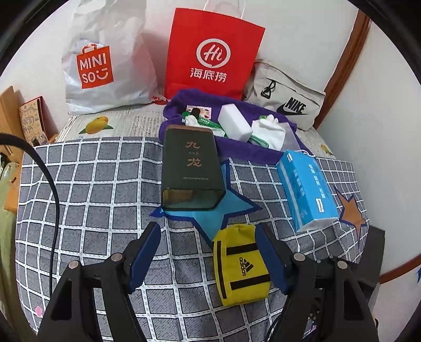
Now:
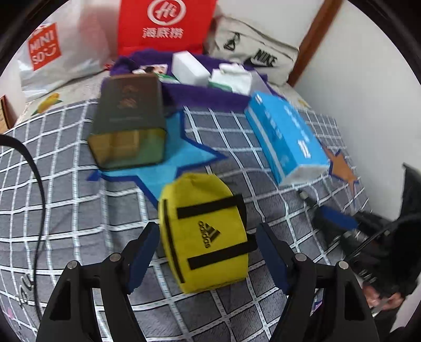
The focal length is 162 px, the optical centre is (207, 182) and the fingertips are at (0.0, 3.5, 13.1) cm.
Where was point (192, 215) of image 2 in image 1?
[236, 253]
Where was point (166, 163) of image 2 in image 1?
[216, 209]
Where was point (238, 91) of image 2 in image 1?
[273, 146]
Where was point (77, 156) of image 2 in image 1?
[139, 192]
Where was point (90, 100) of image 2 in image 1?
[147, 138]
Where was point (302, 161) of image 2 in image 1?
[316, 216]
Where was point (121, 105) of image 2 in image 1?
[189, 163]
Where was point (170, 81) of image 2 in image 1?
[217, 131]
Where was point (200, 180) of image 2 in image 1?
[244, 229]
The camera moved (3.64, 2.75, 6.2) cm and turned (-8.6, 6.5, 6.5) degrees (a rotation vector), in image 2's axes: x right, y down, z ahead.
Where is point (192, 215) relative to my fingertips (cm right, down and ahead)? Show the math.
Match in image 1: (236, 253)
Lens distortion: too large to triangulate
Depth by eye ≈ 14.4 cm
Right of the camera = (x - centre x) × depth / focal length = (192 - 207) × 14.4 / 162 = -1.3 cm
Down from the camera = (y - centre y) × depth / focal length = (215 - 182) × 14.4 / 162 = 2.9 cm
Offset = (right, down, depth) - fingertips = (-1.3, 2.9, 14.4) - (0.0, 3.5, 13.1) = (-1.3, -0.6, 1.3) cm
If I closed now, would that point be between the fingertips? maybe
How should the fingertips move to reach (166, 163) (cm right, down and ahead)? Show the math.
Match in image 1: (216, 209)
Lens distortion: small
Without the rotation = (216, 209) rotated by (8.6, -6.5, -6.5) degrees = (199, 184)
Disparity in x = 199 - 166 = 33 px
Pixels from centre = 199 - 207 = -8 px
Depth = (focal length × move right - pixels from centre × move ahead) / disparity = (162 × 3.64 - (-8) × 6.2) / 33 = (589.68 - (-49.6)) / 33 = 639.28 / 33 = 19.4 cm
Right of the camera ≈ -5.1 cm
Down from the camera ≈ -2.4 cm
Offset = (right, down, depth) - fingertips = (-5.1, -2.4, 19.4) - (0.0, 3.5, 13.1) = (-5.1, -5.9, 6.3) cm
If I closed now, would that point be between the fingertips? no
